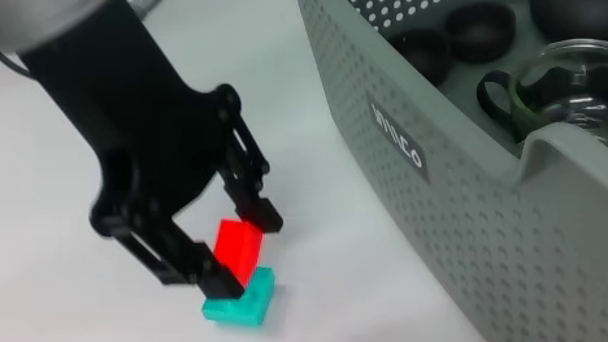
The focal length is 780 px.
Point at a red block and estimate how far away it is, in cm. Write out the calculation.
Location: (238, 247)
Opposite edges: (231, 271), (243, 220)
Span in pixels = sqrt((243 - 231)^2 + (271 - 220)^2) = 52 px
Real span ≈ 2.5 cm
Depth = focal length * real span / span in pixels = 780 * 2.5 / 52 = 37.5 cm
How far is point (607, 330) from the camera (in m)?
0.247
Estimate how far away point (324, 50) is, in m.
0.432
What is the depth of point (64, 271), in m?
0.471
